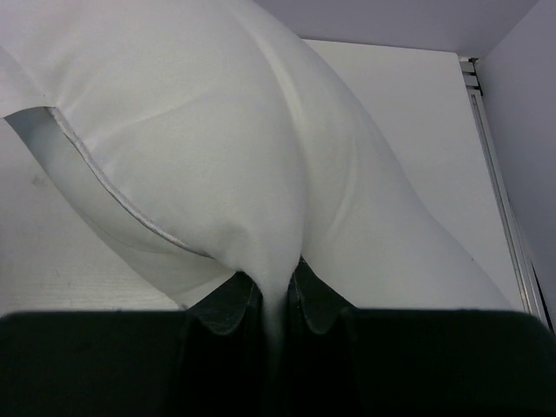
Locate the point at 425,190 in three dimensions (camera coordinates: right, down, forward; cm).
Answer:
(20.4, -2.5, 47.5)

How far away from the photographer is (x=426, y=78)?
21.28 inches

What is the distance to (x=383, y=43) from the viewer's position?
55.1 centimetres

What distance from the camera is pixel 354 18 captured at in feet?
1.647

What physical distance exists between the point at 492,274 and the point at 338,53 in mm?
389

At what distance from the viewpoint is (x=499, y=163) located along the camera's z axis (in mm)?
531

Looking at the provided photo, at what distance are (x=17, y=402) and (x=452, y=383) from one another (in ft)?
0.122

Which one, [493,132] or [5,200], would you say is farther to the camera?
[493,132]

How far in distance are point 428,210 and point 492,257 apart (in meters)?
0.106

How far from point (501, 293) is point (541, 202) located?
0.456 feet

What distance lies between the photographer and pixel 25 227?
0.386m

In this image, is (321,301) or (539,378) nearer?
(539,378)

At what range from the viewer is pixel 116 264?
1.270 ft

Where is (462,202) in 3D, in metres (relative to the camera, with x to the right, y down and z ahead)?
(0.259, -0.009, 0.479)

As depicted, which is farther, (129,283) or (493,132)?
(493,132)

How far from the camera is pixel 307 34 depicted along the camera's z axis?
20.85 inches

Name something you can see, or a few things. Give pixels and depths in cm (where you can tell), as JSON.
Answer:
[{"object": "pillow", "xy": [217, 148]}, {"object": "rail", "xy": [499, 182], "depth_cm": 50.8}]

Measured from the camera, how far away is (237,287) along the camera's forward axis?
96 millimetres
